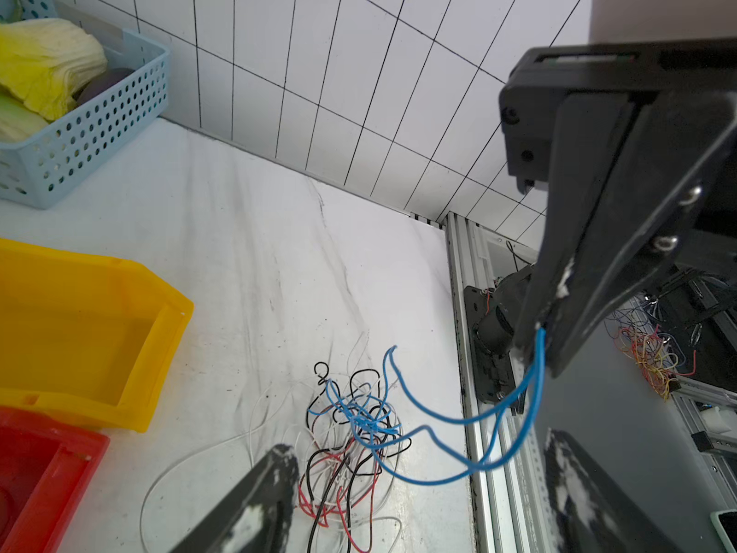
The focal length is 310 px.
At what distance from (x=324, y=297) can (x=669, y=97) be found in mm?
394

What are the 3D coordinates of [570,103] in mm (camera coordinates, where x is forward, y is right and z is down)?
(93, 65, -52)

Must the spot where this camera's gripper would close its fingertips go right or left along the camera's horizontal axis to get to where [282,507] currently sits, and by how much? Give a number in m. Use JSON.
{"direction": "left", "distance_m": 0.034}

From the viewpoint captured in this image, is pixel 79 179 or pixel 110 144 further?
pixel 110 144

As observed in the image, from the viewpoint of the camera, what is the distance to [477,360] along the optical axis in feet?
1.49

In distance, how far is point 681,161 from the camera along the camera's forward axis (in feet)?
0.24

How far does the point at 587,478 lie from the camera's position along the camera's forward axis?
0.226 feet

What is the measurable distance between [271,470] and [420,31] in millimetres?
550

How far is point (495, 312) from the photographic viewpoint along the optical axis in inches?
17.56

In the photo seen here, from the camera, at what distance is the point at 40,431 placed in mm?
227

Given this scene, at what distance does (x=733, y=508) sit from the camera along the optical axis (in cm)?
45.5

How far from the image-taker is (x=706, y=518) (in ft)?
1.45

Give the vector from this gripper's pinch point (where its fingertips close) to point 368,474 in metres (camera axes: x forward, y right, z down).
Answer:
(0.235, -0.009, 0.145)

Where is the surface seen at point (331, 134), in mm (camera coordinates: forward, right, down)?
(583, -64, -244)

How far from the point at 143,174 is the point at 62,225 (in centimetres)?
11.0

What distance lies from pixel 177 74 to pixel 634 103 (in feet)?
2.15

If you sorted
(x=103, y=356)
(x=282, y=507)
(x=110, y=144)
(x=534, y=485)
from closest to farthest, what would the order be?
(x=282, y=507), (x=103, y=356), (x=534, y=485), (x=110, y=144)

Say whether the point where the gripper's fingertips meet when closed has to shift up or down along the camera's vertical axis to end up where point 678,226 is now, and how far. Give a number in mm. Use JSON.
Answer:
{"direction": "up", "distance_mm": 65}

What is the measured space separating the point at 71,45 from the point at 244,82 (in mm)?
199

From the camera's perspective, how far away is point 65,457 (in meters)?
0.24

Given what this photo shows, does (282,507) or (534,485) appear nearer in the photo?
(282,507)

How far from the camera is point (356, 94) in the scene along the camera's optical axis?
1.740 feet

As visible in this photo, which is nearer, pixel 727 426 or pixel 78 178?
pixel 78 178

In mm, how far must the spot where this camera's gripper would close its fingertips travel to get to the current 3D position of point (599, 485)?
51

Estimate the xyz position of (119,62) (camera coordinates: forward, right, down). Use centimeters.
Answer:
(50.4, -36.1, -29.4)

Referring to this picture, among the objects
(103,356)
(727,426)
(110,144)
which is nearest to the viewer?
(103,356)

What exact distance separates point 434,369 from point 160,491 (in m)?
0.31
